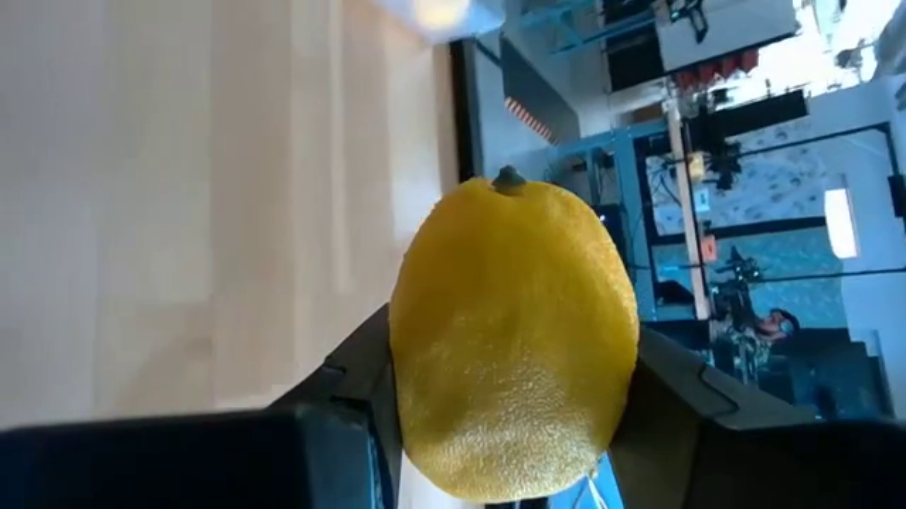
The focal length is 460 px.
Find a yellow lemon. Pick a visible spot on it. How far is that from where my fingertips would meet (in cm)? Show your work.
Where the fingertips would meet: at (496, 331), depth ~ 10.9 cm
Yellow lemon: at (513, 340), depth ~ 7.5 cm
Ahead = object depth - fingertip depth = 7.5 - 10.9 = -3.4 cm
Right of the fingertips ~ -0.1 cm
Down from the fingertips ~ -0.4 cm
Straight-line distance = sqrt(ahead**2 + right**2 + down**2) = sqrt((-3.4)**2 + (-0.1)**2 + (-0.4)**2) = 3.4 cm
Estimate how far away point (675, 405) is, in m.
0.065
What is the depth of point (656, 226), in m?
3.431
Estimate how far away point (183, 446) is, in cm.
3.6
